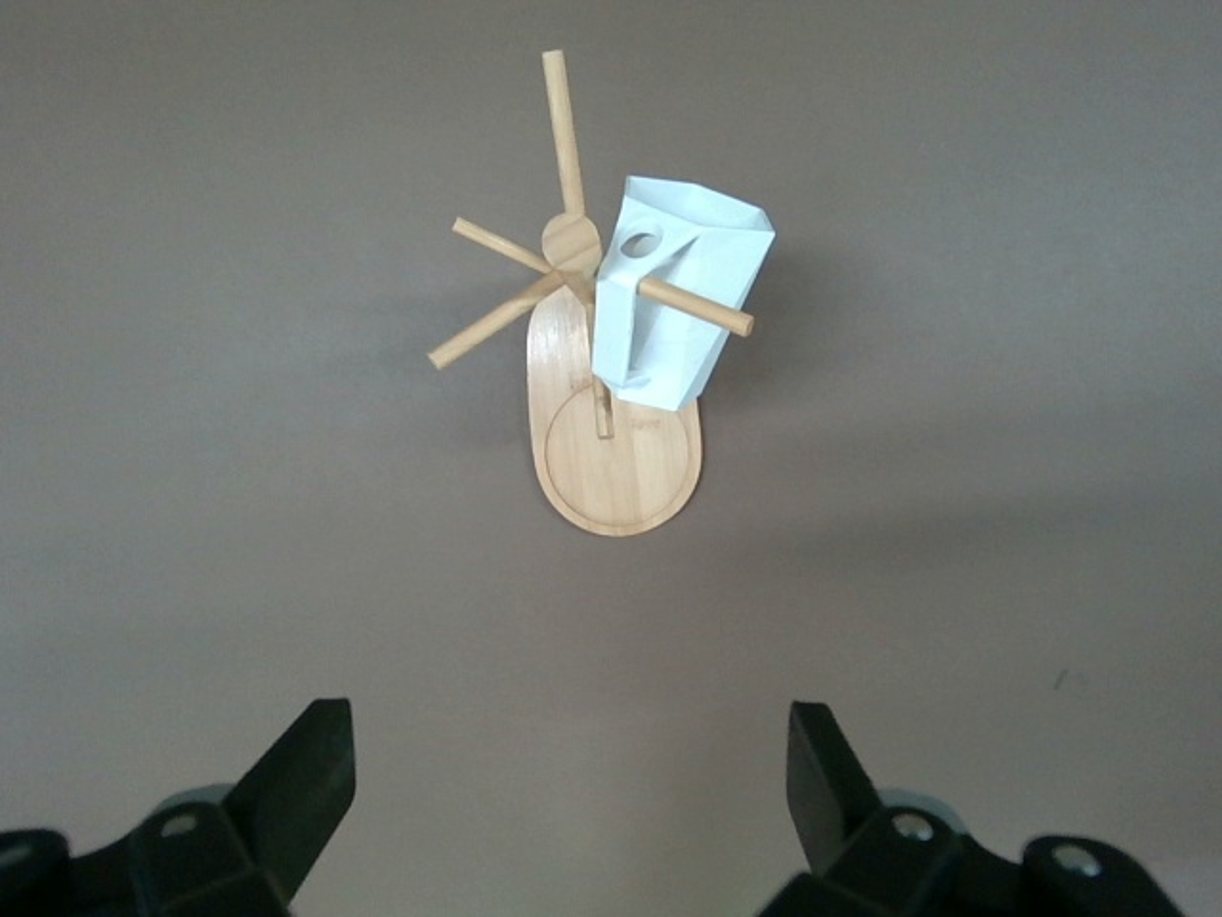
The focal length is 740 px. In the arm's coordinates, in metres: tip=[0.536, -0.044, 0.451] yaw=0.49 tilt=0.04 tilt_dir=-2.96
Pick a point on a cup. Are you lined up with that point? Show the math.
Cup: at (669, 316)
Where the gripper would land: (624, 500)
Error right in the image ≈ 0.030 m
Error up in the image ≈ 0.120 m
Image right, in the arm's axes = (cos(yaw), sin(yaw)) = (cos(0.49), sin(0.49)) = (0.882, 0.471)
Image up, in the arm's axes = (-sin(yaw), cos(yaw)) = (-0.471, 0.882)
Move = error right × image right + error up × image up = 0.030 × (0.882, 0.471) + 0.120 × (-0.471, 0.882) = (-0.030, 0.120) m
Target = tip + move = (0.536, -0.044) + (-0.030, 0.120) = (0.506, 0.076) m
Length of the move = √((-0.030)² + 0.120²) = 0.124 m
Lined up (within 0.02 m)? 0.124 ≥ 0.02, so no
